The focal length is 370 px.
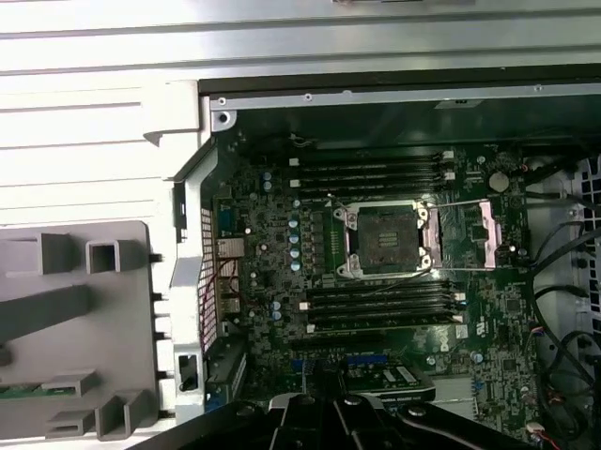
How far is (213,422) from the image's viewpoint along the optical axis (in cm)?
9.5

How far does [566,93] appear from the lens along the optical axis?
0.717 ft

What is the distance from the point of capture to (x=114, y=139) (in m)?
0.38

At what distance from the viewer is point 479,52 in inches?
15.21

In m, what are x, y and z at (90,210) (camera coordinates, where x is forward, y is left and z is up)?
(0.378, 0.214, 0.020)

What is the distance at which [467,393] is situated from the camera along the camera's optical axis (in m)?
0.36

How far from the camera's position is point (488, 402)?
1.187 ft

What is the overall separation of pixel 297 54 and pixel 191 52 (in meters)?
0.11

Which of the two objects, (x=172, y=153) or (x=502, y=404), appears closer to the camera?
(x=172, y=153)

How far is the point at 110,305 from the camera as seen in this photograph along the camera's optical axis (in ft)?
1.22

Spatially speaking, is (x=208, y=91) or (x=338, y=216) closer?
(x=208, y=91)

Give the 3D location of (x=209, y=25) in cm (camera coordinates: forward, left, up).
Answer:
(38.4, 9.3, 21.3)

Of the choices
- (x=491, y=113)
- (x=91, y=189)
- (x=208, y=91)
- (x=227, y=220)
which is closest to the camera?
(x=208, y=91)

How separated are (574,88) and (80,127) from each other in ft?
1.39

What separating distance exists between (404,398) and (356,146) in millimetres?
227

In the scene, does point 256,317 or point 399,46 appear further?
point 399,46

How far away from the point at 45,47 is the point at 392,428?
473 mm

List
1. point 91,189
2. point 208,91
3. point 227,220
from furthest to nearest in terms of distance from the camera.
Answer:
point 91,189 → point 227,220 → point 208,91

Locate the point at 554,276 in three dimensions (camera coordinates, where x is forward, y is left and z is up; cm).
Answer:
(38.0, -26.3, -4.8)

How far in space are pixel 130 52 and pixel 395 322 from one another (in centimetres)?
38.6

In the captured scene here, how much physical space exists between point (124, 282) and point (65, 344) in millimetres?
85

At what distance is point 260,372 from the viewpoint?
0.36m

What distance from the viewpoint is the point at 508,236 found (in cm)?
36.8
